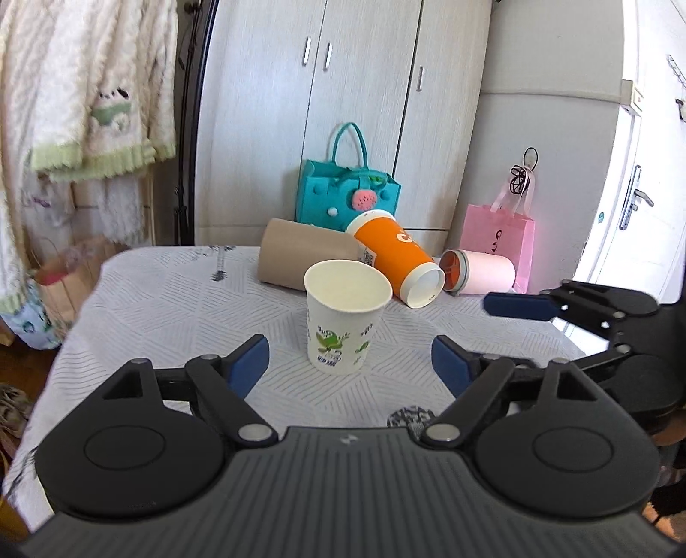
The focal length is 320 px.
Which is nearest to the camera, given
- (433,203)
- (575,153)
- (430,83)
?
(575,153)

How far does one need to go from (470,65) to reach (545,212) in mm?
672

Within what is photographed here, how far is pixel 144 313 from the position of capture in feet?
0.897

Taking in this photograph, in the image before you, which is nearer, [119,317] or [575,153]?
[119,317]

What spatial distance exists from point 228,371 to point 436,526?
0.088 meters

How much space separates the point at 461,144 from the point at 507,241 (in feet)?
1.594

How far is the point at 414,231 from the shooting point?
1.310 metres

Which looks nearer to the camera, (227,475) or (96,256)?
(227,475)

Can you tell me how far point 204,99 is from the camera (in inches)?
31.43

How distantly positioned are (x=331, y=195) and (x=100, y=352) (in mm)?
747

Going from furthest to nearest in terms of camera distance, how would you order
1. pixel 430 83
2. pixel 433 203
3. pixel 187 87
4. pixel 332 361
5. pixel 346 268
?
pixel 433 203, pixel 430 83, pixel 187 87, pixel 346 268, pixel 332 361

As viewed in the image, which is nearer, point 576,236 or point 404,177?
point 576,236

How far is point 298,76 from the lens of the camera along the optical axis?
0.870 metres

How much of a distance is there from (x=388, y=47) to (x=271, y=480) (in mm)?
1186

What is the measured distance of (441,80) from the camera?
103.7 centimetres

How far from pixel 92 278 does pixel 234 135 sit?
2.039 feet

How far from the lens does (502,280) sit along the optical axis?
1.418 feet

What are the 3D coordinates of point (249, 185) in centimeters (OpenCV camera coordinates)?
(-31.1, -25.8, 97.6)

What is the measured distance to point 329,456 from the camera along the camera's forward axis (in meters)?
0.053

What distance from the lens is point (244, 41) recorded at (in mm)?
755

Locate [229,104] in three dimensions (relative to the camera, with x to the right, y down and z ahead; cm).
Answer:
(-35.6, -49.0, 83.5)

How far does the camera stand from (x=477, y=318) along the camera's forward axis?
15.26 inches

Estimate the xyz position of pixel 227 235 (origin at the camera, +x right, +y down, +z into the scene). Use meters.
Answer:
(-0.400, -0.101, 1.017)
